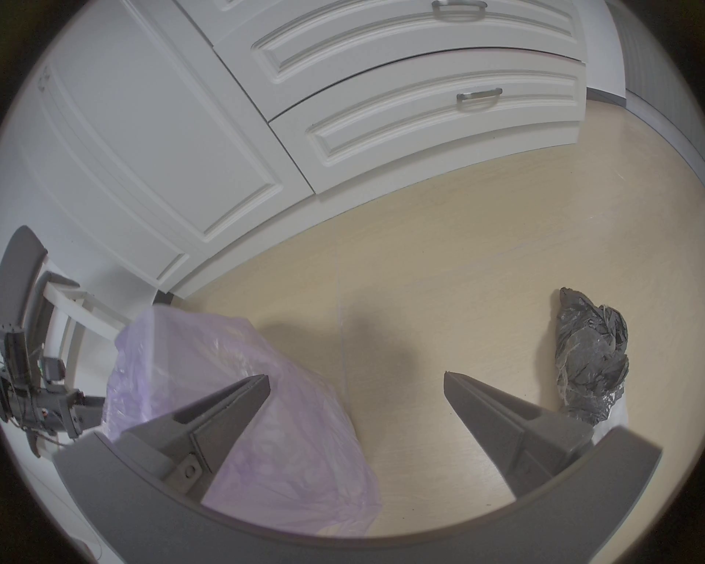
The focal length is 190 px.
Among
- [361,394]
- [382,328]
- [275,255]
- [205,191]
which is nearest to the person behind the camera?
[361,394]

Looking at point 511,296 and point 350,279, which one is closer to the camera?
point 511,296

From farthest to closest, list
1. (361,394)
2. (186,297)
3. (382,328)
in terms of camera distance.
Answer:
(186,297)
(382,328)
(361,394)

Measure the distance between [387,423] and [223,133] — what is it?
0.553m

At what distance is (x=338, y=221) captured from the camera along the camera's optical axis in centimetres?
45.8

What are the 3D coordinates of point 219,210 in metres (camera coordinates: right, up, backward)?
(-0.331, 0.179, -0.396)

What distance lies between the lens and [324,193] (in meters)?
0.415

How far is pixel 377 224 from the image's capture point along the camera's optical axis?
39.6cm

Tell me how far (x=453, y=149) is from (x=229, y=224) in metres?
0.573

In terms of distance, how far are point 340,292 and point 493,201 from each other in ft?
1.136

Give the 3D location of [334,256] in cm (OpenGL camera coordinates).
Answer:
(-3.8, 5.5, -40.0)

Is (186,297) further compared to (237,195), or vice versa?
(186,297)

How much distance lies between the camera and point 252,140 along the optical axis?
0.941 feet

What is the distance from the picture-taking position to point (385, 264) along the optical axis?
1.093 feet

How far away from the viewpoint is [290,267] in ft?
1.458

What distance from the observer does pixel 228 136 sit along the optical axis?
0.267 meters

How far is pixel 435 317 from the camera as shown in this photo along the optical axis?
251mm

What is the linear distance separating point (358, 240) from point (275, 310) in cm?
23.2

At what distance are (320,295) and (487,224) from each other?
33.4 cm

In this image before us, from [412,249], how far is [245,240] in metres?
0.451

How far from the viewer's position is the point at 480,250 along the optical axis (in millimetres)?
268

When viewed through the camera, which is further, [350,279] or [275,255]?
[275,255]

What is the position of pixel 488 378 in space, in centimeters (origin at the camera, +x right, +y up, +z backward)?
(16.3, -11.6, -18.2)
